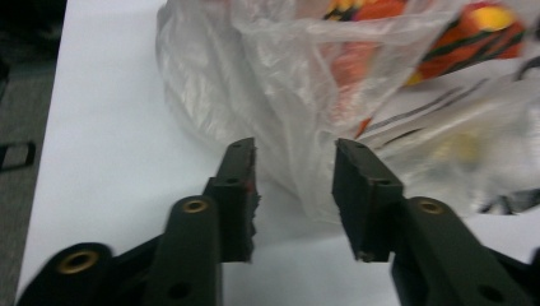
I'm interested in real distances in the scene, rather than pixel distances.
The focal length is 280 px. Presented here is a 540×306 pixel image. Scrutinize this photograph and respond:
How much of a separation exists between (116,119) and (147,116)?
1.9cm

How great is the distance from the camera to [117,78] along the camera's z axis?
20.1cm

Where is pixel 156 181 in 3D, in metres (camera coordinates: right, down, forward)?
(-0.064, 0.016, 0.154)

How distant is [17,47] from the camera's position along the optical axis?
1057 millimetres

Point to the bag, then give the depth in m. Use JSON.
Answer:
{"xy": [287, 77], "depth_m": 0.122}

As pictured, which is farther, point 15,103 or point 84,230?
point 15,103

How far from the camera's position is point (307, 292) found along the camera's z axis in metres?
0.12

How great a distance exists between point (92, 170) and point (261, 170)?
0.10 meters

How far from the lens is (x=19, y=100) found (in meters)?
1.00

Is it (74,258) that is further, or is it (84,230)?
(84,230)

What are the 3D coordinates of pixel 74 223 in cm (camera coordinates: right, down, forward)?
(-9.8, 3.5, 13.7)

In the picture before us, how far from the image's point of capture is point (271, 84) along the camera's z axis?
0.408 feet

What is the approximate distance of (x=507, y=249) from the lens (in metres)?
0.14

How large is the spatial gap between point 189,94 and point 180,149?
1.31 inches

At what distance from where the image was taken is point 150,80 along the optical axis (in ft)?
0.66

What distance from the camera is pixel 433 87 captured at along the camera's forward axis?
0.674ft

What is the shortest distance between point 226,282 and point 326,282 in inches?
1.83

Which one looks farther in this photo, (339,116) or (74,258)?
(339,116)
